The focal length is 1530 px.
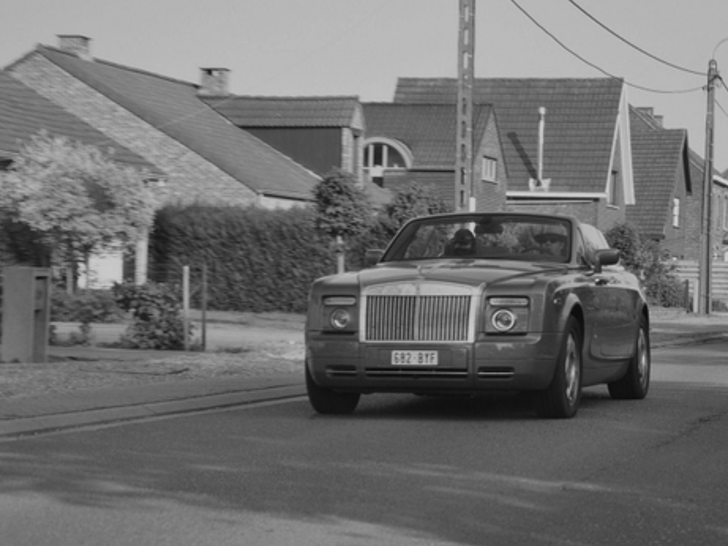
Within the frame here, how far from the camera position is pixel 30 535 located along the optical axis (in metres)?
7.02

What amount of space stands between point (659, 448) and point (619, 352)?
3445 millimetres

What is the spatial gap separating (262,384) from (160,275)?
19.7 meters

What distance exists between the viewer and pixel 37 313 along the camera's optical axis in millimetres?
16724

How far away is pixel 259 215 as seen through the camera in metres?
33.8

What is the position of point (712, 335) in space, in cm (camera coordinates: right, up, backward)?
(725, -130, -3185)

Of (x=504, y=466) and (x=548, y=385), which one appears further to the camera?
(x=548, y=385)

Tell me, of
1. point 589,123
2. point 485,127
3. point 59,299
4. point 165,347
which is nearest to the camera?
point 165,347

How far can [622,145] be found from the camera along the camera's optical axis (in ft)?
199

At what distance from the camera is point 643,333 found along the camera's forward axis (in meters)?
15.1

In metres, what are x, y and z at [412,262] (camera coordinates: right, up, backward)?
(0.42, 0.09, -13.12)

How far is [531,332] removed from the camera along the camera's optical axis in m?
11.6

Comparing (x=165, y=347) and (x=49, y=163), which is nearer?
(x=165, y=347)

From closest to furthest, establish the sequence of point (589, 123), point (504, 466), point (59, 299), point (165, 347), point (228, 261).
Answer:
point (504, 466)
point (165, 347)
point (59, 299)
point (228, 261)
point (589, 123)

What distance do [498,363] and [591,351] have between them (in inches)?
60.9

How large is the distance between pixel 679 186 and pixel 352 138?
30647 mm

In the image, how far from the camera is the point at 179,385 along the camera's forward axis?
14.7 metres

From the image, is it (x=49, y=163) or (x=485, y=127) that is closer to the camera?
(x=49, y=163)

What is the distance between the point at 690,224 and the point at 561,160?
806 inches

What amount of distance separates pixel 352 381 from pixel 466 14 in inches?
500

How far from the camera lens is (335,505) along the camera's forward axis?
7.83 m

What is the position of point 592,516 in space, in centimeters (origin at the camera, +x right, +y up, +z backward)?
(114, -121, -763)

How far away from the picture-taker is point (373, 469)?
9139mm
